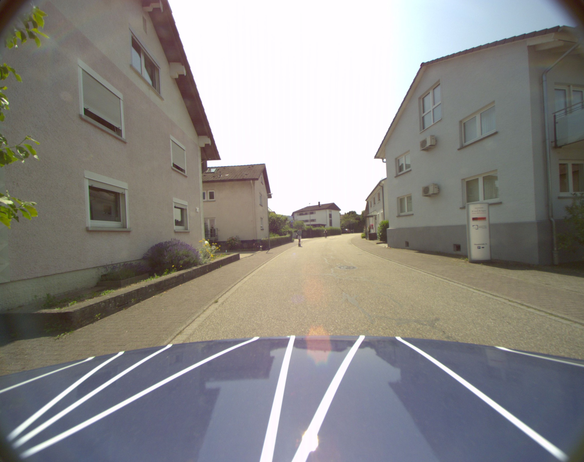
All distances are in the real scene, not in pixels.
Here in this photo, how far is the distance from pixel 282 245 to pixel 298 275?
49.2ft

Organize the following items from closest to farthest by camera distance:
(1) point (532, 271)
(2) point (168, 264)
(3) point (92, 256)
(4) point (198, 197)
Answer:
(3) point (92, 256) → (2) point (168, 264) → (1) point (532, 271) → (4) point (198, 197)

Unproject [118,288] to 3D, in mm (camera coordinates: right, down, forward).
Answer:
(-4268, 1356, 5010)

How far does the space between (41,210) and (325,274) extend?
777 centimetres

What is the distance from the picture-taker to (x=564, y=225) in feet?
23.3

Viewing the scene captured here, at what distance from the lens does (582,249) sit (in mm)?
6921

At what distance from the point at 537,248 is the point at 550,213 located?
4.07 ft

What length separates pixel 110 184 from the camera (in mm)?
5591

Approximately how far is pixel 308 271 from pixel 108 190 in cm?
714

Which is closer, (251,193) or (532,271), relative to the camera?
(532,271)

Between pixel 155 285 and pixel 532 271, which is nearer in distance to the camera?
pixel 155 285

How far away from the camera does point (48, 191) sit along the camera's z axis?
13.6 feet

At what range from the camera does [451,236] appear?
10.1 meters

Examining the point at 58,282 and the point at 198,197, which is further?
the point at 198,197

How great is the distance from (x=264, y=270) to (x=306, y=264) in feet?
8.07

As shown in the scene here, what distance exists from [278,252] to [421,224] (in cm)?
994

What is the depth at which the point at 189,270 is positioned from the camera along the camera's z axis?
7.20 m

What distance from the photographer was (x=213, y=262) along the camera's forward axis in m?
9.32

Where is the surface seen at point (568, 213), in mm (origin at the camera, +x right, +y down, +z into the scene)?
(9573, -689, 7138)

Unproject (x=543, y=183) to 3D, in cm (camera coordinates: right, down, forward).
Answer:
(855, -170, 700)

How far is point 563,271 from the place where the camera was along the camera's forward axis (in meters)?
6.73

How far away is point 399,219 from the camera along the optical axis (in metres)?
14.1

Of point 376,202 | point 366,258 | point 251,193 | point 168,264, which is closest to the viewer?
point 168,264
